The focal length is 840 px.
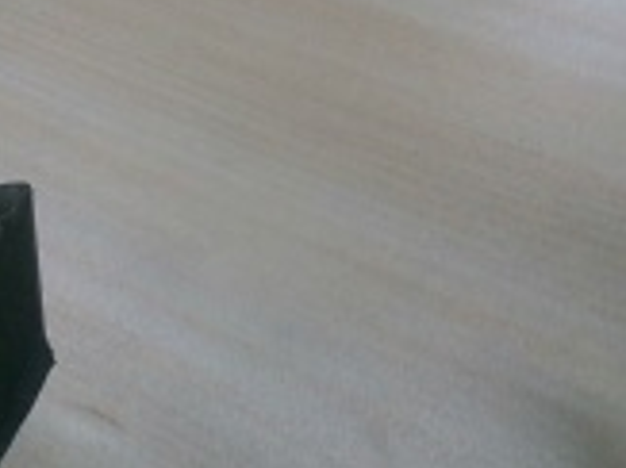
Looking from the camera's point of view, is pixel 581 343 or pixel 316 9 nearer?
pixel 581 343

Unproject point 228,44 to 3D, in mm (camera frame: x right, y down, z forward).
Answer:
(-17, -38, 162)

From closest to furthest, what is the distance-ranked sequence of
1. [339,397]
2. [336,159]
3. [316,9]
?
[339,397] → [336,159] → [316,9]

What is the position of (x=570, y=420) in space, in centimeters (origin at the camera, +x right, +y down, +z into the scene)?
(3.6, 2.6, 12.1)

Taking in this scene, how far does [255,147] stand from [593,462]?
73mm

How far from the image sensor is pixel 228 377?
0.12 m

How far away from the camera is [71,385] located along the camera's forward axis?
124mm

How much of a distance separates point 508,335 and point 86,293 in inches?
2.58

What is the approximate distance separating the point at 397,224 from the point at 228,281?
0.03 metres

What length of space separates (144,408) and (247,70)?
6.8 cm

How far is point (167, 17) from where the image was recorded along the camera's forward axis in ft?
0.55

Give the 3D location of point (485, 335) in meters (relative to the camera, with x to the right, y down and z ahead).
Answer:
(0.026, 0.015, 0.128)

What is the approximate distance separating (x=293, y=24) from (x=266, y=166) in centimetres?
3.6

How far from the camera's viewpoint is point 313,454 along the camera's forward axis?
4.66 inches

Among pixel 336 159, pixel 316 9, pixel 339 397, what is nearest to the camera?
pixel 339 397

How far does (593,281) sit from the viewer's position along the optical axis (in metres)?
0.13

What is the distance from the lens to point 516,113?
0.15 metres

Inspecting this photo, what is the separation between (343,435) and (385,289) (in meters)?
0.02

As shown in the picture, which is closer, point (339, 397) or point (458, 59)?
point (339, 397)

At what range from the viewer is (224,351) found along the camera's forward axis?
12.7 centimetres

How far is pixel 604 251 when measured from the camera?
13.5cm

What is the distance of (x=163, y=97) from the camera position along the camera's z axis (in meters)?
0.15

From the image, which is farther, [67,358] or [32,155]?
[32,155]
